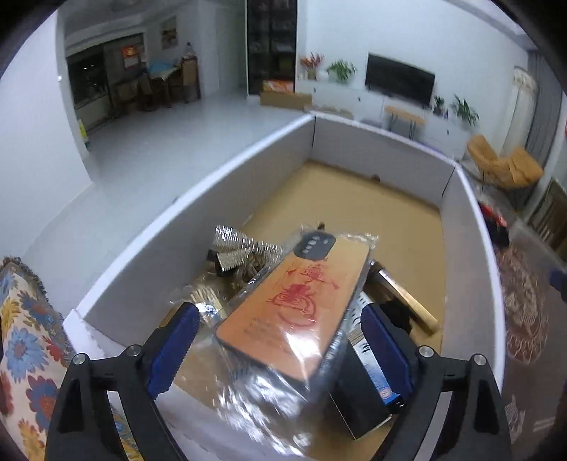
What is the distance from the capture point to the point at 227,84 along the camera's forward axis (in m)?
2.927

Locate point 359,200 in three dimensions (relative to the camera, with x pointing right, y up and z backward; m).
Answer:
(0.126, 0.065, -0.317)

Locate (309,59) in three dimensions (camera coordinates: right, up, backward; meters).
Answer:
(0.424, 2.495, -2.183)

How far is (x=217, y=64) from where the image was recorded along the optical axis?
259.0 cm

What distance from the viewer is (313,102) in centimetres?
262.1

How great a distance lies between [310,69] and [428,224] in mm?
3092

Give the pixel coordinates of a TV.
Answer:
(400, 80)

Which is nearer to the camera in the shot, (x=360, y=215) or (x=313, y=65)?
(x=360, y=215)

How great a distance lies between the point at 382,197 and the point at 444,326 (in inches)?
8.76

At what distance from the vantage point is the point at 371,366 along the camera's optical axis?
0.147 meters

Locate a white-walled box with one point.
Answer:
(198, 191)

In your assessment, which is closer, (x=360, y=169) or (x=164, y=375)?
(x=164, y=375)

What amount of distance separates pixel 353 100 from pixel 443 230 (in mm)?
2842

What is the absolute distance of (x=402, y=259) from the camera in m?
0.244

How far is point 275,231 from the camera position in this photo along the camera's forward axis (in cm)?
27.0

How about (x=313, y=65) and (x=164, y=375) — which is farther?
(x=313, y=65)

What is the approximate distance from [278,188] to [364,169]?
165 mm

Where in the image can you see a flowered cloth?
(25, 340)

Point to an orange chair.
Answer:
(503, 163)

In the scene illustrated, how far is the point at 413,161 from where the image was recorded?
0.300m

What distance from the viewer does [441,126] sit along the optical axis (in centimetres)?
175.7

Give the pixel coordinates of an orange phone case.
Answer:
[291, 301]
